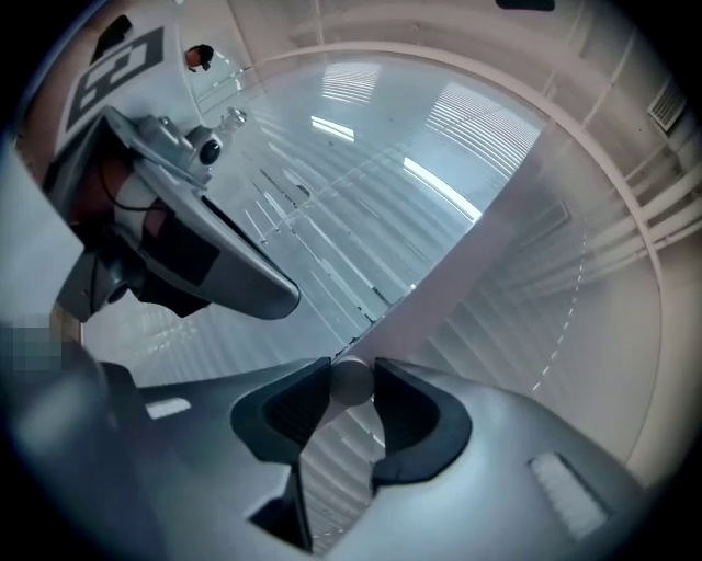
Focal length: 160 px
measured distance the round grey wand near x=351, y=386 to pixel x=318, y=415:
2.8 cm
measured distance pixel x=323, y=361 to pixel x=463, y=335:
12.6 cm
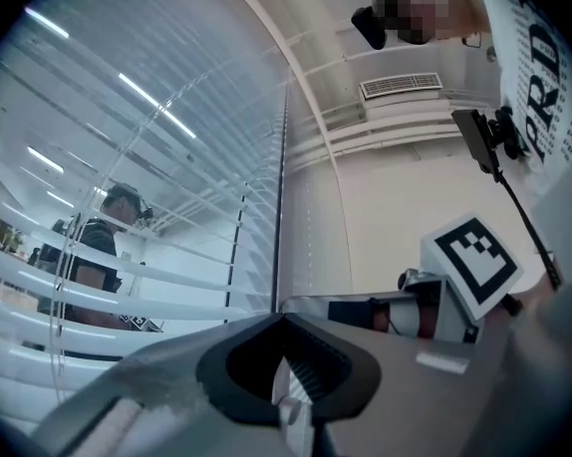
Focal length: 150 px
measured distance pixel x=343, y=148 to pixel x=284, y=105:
132.8 cm
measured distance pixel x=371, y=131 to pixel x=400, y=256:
124.4 cm
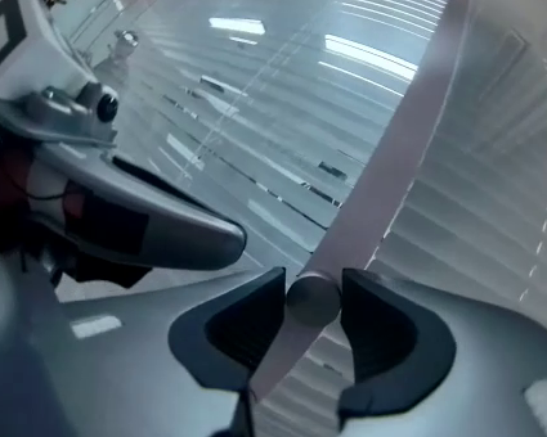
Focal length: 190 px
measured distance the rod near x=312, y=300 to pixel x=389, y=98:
18.2 cm
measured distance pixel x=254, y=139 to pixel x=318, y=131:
6.3 cm
